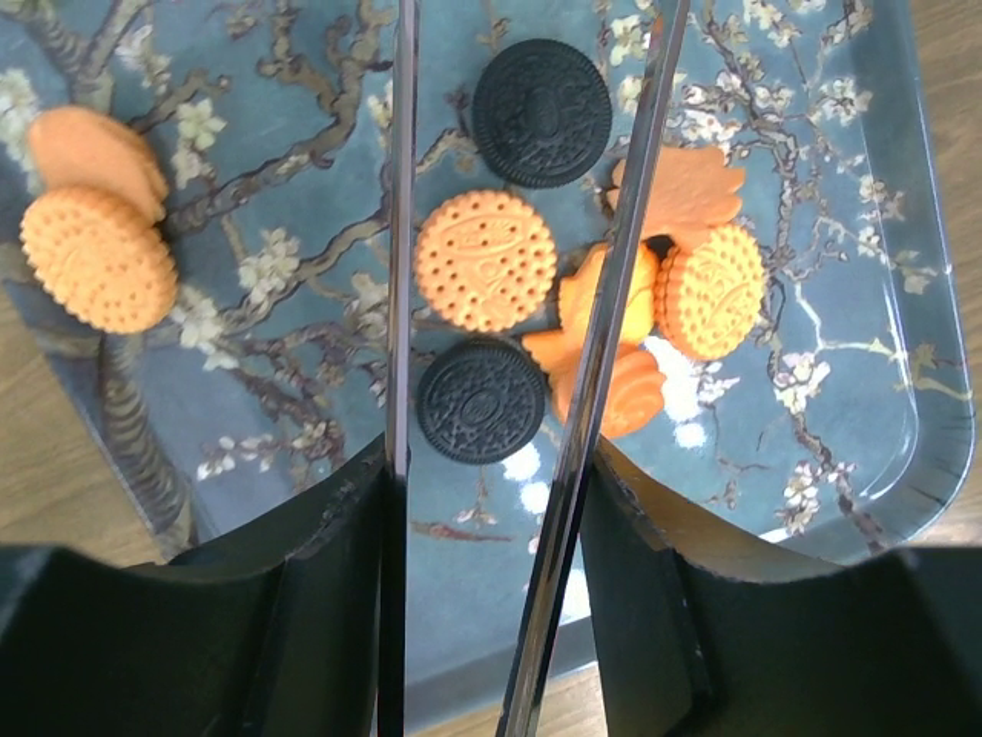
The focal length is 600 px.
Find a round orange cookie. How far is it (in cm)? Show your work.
Location: (485, 249)
Endpoints: (416, 261), (556, 261)
Apparent size = 556 - 416 = 140 px
Real size ~ 4.7 cm
Depth = focal length * real size / apparent size = 600 * 4.7 / 140 = 20.1 cm
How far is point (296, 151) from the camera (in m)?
0.20
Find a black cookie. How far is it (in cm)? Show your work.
Location: (543, 114)
Endpoints: (542, 40), (542, 188)
Apparent size = 188 - 40 = 148 px
Real size ~ 4.5 cm
Depth = focal length * real size / apparent size = 600 * 4.5 / 148 = 18.2 cm
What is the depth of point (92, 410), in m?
0.21
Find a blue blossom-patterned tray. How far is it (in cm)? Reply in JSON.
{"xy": [826, 438], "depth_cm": 24.7}
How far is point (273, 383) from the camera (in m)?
0.22
